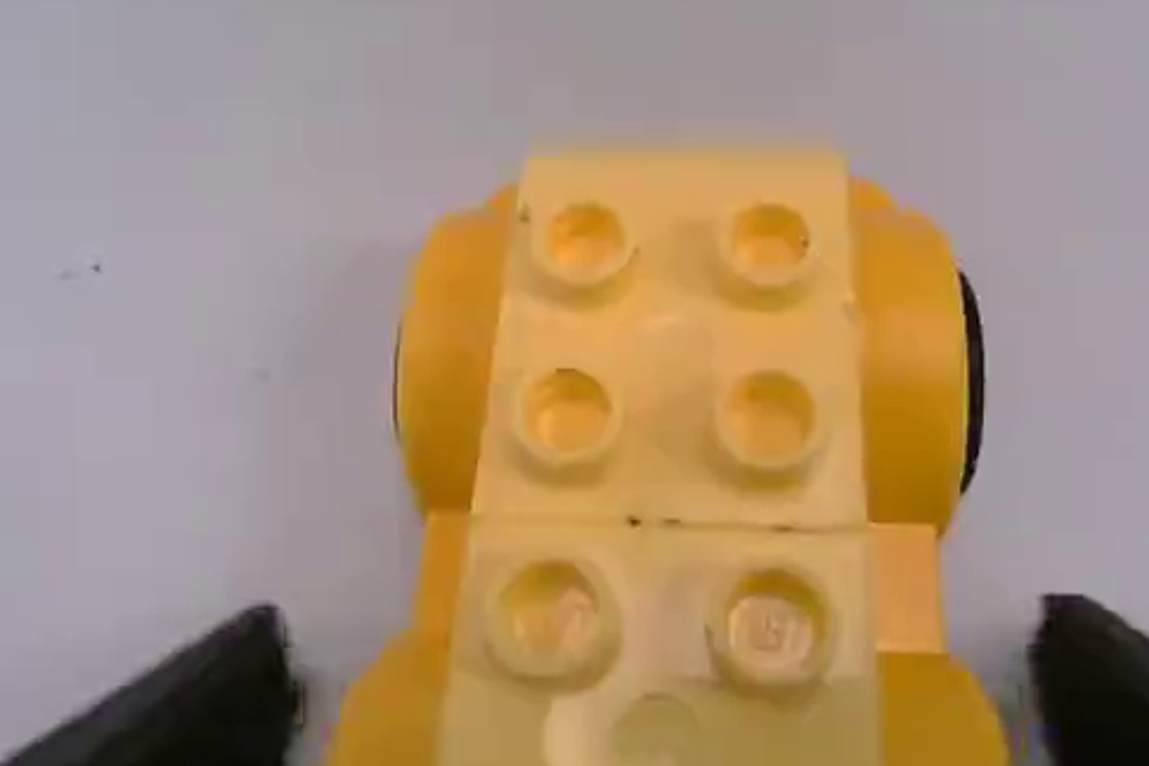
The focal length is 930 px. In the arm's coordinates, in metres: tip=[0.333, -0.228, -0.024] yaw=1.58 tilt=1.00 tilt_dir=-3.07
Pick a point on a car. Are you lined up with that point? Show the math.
Car: pixel (667, 452)
Where the gripper would land, going straight down: (668, 651)
Error right in the image ≈ 0.003 m
Error up in the image ≈ 0.009 m
Image right, in the arm's axes = (cos(yaw), sin(yaw)) = (cos(1.58), sin(1.58)) = (-0.009, 1.000)
Image up, in the arm's axes = (-sin(yaw), cos(yaw)) = (-1.000, -0.009)
Move = error right × image right + error up × image up = 0.003 × (-0.009, 1.000) + 0.009 × (-1.000, -0.009) = (-0.009, 0.003) m
New position = tip + move = (0.333, -0.228) + (-0.009, 0.003) = (0.324, -0.225) m
Length of the move = √((-0.009)² + 0.003²) = 0.009 m
Lined up (within 0.02 m)? 0.009 < 0.02, so yes
